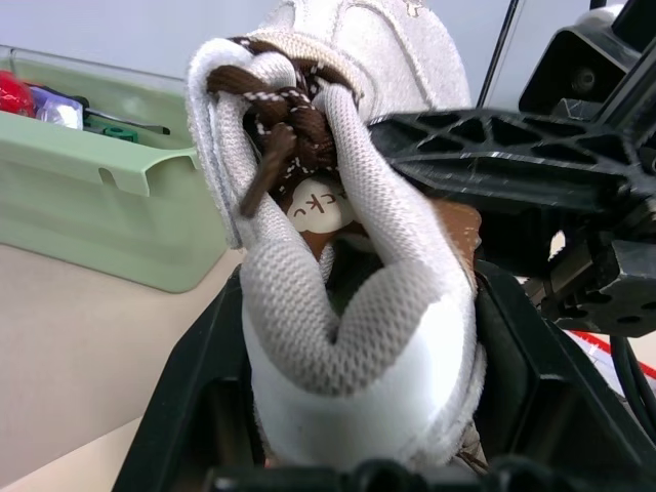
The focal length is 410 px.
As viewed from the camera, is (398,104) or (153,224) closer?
(398,104)

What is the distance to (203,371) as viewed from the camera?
0.060 metres

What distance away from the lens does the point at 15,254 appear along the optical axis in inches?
14.53

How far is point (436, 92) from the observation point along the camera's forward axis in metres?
0.124

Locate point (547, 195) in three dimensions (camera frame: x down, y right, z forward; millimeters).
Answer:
(-11, 48, 87)

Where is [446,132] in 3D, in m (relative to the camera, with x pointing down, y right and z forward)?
(-0.025, 0.025, 0.087)

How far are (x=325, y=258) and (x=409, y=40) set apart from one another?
0.081m

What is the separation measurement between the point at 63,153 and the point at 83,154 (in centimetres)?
1.5

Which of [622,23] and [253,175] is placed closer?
[253,175]

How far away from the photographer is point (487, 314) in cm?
7.0

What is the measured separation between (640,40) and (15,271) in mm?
446

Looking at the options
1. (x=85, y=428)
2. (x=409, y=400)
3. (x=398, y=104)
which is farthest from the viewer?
(x=85, y=428)

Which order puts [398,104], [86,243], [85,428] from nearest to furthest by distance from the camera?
[398,104] → [85,428] → [86,243]

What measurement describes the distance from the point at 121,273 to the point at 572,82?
343 mm

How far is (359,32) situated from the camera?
10.9 centimetres

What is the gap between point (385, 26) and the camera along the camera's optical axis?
4.56 inches

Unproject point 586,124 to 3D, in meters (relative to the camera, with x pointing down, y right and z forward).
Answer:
(-0.030, 0.063, 0.097)

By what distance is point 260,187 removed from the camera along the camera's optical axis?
0.229 ft

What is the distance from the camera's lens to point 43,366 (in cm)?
27.9

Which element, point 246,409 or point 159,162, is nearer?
point 246,409

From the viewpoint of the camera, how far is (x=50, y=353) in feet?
0.945

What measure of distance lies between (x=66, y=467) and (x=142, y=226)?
161mm
